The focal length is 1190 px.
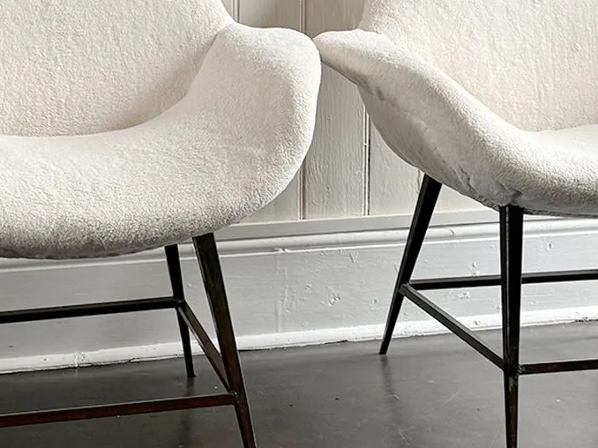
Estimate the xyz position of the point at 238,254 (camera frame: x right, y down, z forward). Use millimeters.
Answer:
(-108, 54, 2130)

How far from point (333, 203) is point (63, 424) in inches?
25.9

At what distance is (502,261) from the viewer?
5.48 ft

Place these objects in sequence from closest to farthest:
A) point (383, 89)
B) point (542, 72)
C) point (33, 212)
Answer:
point (33, 212) → point (383, 89) → point (542, 72)

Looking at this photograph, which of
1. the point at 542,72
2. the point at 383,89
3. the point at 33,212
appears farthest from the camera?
the point at 542,72

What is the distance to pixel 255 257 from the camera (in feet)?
7.02

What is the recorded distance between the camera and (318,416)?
1854mm

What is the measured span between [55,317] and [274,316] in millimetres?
449

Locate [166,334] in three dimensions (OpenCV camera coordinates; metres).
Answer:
(-0.23, 0.19, 2.10)

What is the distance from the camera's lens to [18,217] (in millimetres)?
1335

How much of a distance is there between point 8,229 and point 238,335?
86 cm

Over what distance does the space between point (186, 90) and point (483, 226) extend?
72 centimetres

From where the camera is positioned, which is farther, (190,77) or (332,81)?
(332,81)

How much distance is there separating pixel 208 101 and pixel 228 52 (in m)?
0.09

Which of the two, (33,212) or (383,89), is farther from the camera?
(383,89)

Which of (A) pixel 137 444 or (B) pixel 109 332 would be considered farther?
(B) pixel 109 332

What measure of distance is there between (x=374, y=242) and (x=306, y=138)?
76cm

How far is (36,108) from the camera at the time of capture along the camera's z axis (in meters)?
1.75

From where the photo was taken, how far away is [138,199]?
1.40 metres

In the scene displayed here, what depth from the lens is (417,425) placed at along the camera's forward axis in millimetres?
1821

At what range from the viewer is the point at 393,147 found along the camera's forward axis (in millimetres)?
1852

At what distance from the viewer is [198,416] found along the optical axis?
73.0 inches

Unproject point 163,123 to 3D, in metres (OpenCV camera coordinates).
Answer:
(-0.19, -0.14, 1.66)
